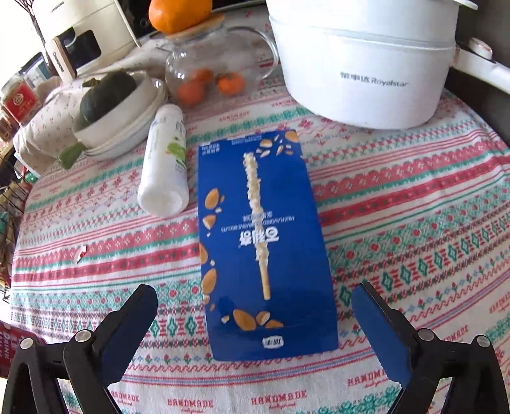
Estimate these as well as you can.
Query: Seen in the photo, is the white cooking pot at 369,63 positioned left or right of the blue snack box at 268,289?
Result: Right.
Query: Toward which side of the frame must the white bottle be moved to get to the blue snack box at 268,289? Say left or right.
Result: Right.
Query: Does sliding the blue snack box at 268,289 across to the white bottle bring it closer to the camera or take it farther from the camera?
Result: Farther.
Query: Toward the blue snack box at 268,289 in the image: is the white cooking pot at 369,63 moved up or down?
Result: Down.
